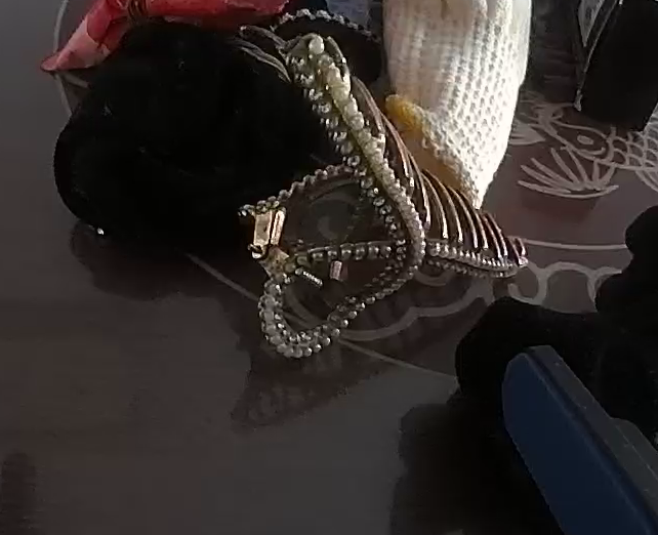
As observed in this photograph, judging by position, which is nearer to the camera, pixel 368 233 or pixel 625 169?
pixel 368 233

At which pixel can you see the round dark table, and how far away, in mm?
(147, 485), 129 mm

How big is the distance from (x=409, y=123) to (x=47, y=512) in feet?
0.420

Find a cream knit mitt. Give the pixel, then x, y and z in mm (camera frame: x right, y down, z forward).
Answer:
[455, 44], at (39, -64, 176)

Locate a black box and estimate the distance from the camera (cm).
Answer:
(635, 13), 19.4 cm

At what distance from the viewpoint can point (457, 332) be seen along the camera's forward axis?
165mm

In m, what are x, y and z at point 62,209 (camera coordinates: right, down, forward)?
(-0.075, -0.015, 0.166)

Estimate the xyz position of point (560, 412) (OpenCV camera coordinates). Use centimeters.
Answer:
(3.8, 2.5, 9.7)

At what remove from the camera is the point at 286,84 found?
0.162m

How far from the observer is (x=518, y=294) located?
6.90 inches

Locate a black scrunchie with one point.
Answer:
(649, 332)

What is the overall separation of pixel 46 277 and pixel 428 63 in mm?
121

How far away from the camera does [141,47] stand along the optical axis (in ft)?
0.508

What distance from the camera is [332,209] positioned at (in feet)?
0.510

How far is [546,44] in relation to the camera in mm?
258

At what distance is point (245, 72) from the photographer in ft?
0.519

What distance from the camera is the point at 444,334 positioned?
16.4 centimetres

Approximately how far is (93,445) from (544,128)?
0.604 ft

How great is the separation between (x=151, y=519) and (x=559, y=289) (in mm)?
127

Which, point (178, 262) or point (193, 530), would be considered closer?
point (193, 530)

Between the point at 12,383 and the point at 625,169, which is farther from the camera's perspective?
the point at 625,169

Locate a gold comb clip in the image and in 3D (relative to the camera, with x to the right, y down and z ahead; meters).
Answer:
(353, 230), at (0.006, -0.009, 0.158)
